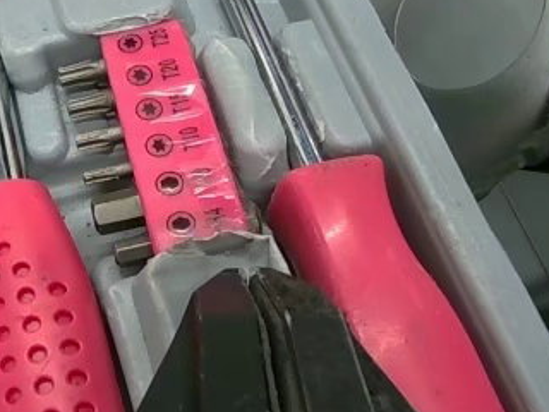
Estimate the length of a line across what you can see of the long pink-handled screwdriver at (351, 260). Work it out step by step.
True size ≈ 1.5 cm
Edge pixels: (311, 281), (401, 236)
Size in the image = sqrt((401 - 311)^2 + (281 - 236)^2) = 101 px
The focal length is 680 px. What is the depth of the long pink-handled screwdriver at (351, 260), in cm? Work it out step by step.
Depth = focal length * true size / size in the image = 680 * 1.5 / 101 = 10.1 cm
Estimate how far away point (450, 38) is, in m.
0.240
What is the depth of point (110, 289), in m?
0.102
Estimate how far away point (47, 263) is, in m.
0.100
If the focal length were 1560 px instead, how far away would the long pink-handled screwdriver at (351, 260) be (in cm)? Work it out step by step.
Depth = focal length * true size / size in the image = 1560 * 1.5 / 101 = 23.2 cm
